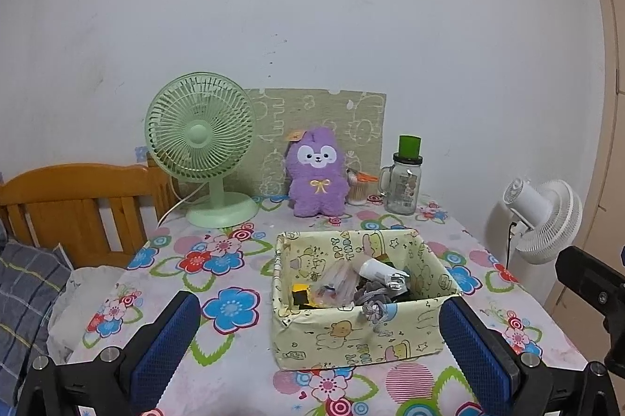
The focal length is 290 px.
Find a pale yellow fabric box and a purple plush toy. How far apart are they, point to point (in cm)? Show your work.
Pale yellow fabric box: at (339, 337), depth ~ 25.8 cm
Purple plush toy: at (319, 187), depth ~ 63.7 cm
Difference in the image plane ~ 17.5 cm
Depth difference = 63.7 - 25.8 = 37.9 cm
Distance = sqrt(difference in the image plane**2 + depth difference**2) = sqrt(17.5**2 + 37.9**2) = 41.7 cm
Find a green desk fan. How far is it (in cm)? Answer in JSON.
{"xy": [199, 124], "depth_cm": 46.0}
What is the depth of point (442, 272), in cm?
30.7
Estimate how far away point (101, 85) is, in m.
0.577
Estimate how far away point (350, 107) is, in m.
0.705
